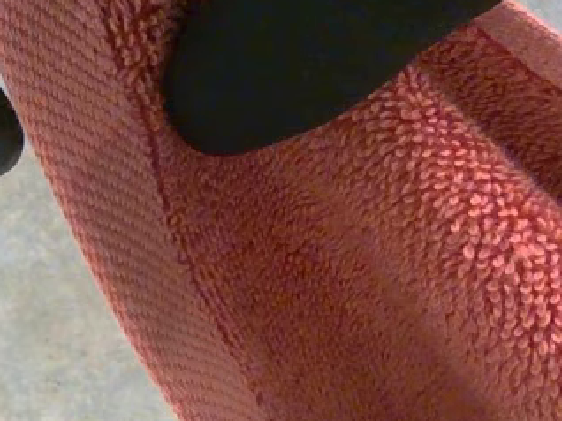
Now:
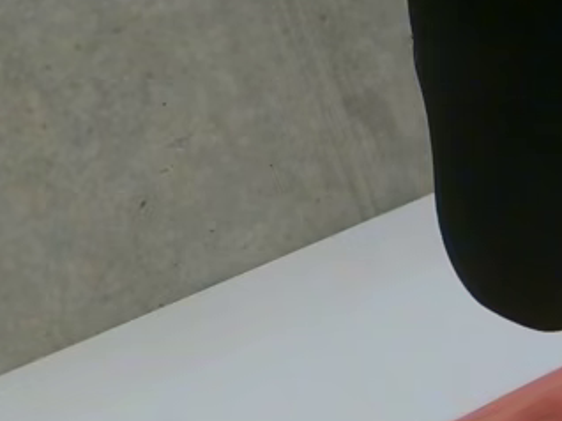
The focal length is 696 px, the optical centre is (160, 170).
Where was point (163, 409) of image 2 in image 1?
out of view
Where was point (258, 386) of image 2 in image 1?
out of view
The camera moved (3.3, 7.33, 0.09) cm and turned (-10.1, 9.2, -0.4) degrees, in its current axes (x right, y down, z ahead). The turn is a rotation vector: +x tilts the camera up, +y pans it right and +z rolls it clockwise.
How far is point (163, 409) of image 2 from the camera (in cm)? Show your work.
Same point in image 1: out of view, so can't triangulate
Depth by eye ≈ 47.7 cm
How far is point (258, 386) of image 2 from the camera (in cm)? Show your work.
Same point in image 1: out of view, so can't triangulate
Depth by eye ≈ 46.5 cm
